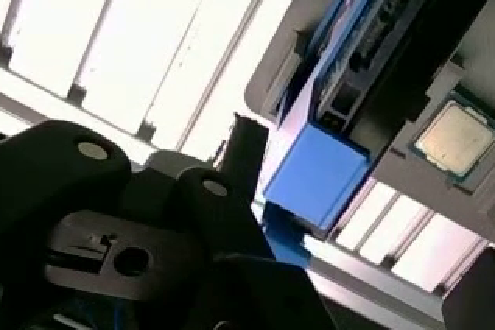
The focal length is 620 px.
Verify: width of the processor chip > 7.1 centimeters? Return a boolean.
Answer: False
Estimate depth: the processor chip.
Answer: 31.1 centimeters
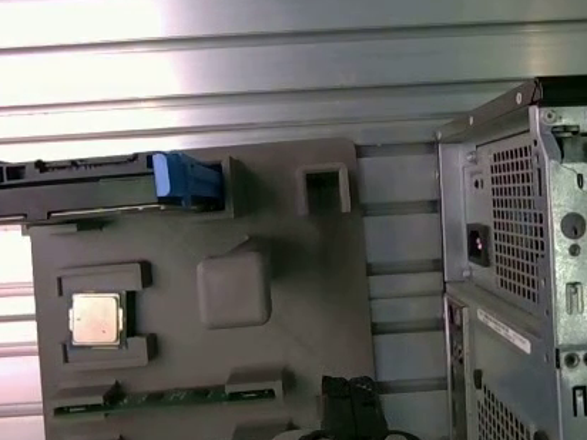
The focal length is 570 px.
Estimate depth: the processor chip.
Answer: 35.4 centimeters
